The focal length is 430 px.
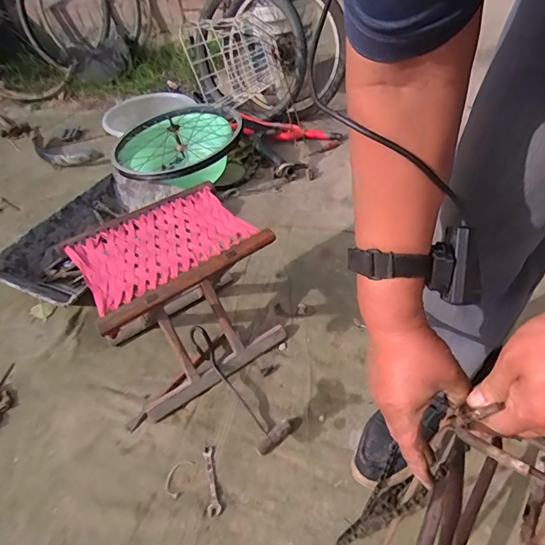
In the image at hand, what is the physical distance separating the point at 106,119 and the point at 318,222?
0.829 meters

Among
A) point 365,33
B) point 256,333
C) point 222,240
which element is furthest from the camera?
point 256,333

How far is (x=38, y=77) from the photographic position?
1853mm

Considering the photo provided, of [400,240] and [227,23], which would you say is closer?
[400,240]

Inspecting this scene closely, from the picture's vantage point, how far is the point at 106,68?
1.923 metres

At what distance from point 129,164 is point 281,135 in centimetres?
51.0

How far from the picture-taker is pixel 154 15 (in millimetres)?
1859

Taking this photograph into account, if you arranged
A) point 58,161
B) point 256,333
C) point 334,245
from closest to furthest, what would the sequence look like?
point 256,333, point 334,245, point 58,161

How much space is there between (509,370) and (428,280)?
0.313ft

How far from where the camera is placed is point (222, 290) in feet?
3.528

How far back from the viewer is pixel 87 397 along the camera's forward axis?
0.892 metres

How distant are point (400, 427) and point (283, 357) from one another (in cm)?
51.2

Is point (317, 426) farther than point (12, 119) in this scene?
No

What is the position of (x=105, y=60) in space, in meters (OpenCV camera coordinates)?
(-0.749, -0.953, 1.944)

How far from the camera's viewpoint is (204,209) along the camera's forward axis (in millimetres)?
825

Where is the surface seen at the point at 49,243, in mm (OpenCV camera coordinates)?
(-604, -79, 1170)

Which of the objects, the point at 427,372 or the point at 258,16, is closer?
the point at 427,372

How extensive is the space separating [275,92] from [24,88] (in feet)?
3.900

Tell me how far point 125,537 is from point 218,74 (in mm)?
1247

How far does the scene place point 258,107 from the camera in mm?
1537

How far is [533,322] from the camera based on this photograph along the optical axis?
0.320 m

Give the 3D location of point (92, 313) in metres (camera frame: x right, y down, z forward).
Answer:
(-0.442, 0.101, 1.060)

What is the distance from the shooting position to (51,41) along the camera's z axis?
5.943 ft
